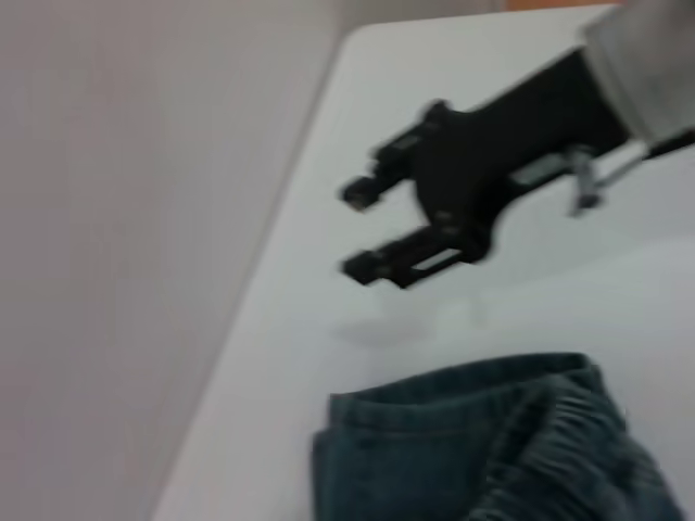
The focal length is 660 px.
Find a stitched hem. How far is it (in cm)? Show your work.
Location: (456, 381)
Edge pixels: (335, 425), (595, 367)
Span in the image = √((595 − 335)² + (425 − 367)²) = 266 px
Actual span ≈ 15.7 cm
Depth = focal length × actual span ÷ span in the image = 660 × 15.7 ÷ 266 = 39.0 cm
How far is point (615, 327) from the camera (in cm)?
40.8
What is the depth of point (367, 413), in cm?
40.4
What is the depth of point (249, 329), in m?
0.484
